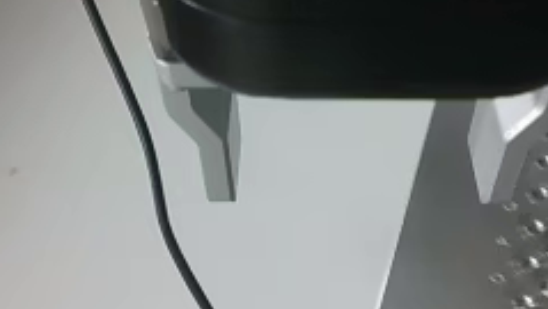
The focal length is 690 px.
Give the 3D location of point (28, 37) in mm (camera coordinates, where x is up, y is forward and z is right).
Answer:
(268, 1633, -562)

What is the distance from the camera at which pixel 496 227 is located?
0.332 metres

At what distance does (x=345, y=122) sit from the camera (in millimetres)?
1264

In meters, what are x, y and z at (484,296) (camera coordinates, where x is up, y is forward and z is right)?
(-0.064, 0.312, 0.096)

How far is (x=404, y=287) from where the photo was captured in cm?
32.3

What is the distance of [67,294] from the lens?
3.830 ft

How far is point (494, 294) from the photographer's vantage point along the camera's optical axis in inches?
12.30

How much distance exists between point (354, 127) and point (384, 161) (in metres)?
0.099

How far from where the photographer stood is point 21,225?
1283 mm

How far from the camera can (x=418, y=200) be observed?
35.1 centimetres

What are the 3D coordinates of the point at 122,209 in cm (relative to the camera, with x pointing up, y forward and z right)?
(-9.8, 125.3, -26.8)

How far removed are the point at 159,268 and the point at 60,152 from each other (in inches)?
14.50

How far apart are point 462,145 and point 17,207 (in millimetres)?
1110

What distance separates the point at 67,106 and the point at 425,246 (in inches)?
48.60

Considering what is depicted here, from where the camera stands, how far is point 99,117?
141.4cm

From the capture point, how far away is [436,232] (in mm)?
337

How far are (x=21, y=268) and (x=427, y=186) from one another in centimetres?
102.1
